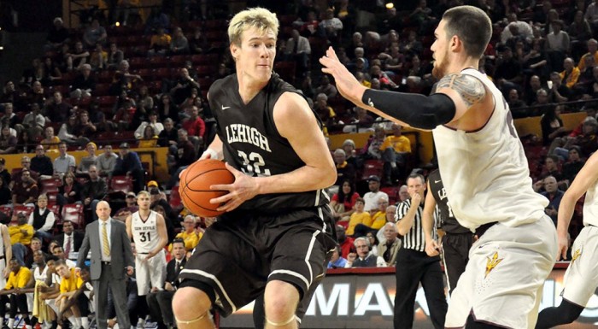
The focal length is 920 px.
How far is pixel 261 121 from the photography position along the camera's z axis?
485cm

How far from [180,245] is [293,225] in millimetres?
8351

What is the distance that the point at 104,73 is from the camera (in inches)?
896

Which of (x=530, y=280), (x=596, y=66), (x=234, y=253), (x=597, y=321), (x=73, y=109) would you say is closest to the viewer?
(x=530, y=280)

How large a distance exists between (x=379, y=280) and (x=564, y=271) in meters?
2.03

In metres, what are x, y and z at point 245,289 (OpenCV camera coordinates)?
(-0.29, 0.67, 4.89)

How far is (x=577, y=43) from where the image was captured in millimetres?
16688

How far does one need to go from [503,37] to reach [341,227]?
637 cm

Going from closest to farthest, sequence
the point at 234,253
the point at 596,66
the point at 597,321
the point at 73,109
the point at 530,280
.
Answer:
the point at 530,280, the point at 234,253, the point at 597,321, the point at 596,66, the point at 73,109

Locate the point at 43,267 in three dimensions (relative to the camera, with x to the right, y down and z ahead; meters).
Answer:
(-4.15, 1.66, 14.87)

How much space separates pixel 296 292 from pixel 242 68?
1.25 m

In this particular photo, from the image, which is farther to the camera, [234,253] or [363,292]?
[363,292]

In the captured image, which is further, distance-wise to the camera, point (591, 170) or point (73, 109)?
point (73, 109)

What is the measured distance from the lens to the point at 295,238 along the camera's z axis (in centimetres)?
475

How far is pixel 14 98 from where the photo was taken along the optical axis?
22.5 metres

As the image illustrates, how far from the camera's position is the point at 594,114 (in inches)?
553

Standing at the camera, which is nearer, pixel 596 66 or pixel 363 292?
pixel 363 292

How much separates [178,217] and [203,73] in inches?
254

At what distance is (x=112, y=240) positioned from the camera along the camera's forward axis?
12766 mm

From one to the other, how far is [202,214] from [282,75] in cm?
1532

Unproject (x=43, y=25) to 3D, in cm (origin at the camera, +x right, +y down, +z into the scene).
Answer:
(-758, -413, 2714)

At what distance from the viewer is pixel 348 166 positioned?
15.3m

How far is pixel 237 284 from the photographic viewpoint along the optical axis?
190 inches
